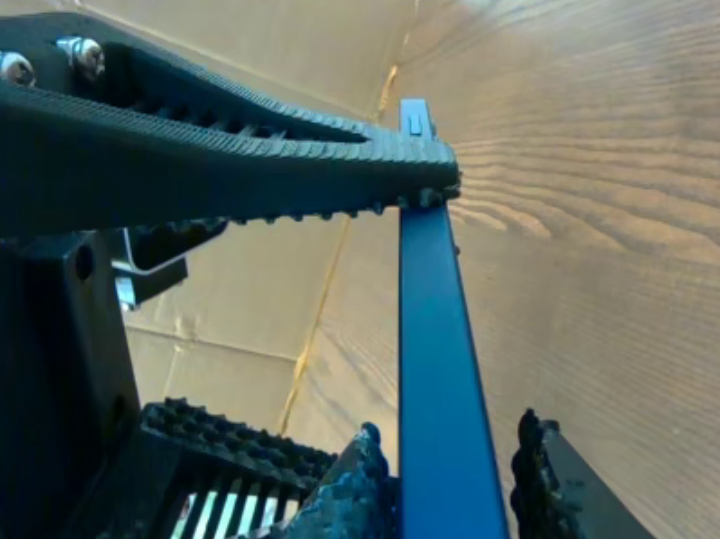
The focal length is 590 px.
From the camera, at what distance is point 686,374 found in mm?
262

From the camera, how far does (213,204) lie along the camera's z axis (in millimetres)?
78

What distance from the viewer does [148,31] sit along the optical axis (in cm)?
79.1

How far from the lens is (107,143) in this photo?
0.07 meters

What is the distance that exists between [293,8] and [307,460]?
2.620 feet

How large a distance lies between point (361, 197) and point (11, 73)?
4.8 centimetres

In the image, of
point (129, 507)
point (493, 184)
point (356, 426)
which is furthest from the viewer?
point (356, 426)

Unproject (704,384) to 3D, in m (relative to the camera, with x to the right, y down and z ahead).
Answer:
(0.159, 0.053, 0.251)

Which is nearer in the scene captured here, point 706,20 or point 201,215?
point 201,215

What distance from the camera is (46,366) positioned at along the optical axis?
4.87 inches

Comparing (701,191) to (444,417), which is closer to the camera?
(444,417)

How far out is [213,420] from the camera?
15.4cm

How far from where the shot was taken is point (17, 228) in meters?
0.07

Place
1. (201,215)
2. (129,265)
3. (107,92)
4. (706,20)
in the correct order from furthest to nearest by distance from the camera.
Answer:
(706,20) → (129,265) → (107,92) → (201,215)

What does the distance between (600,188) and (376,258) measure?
0.39 m

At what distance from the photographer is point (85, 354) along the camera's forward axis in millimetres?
129

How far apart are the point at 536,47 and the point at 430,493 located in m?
0.49

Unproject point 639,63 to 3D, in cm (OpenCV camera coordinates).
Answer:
(17.8, -13.1, 35.2)

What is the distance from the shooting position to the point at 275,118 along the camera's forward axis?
99 mm

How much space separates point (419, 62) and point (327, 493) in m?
0.77

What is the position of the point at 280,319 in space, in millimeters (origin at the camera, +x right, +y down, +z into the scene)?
(-113, 75, 886)

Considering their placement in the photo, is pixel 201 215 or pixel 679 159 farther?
pixel 679 159

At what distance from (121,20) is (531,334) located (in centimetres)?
67.7
